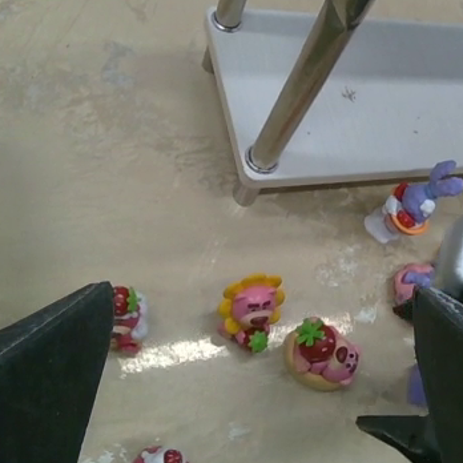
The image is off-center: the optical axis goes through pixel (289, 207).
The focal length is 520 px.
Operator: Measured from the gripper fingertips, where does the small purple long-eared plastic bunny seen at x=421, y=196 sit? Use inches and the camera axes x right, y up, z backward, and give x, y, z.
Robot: (5.1, 1.4, -13.1)
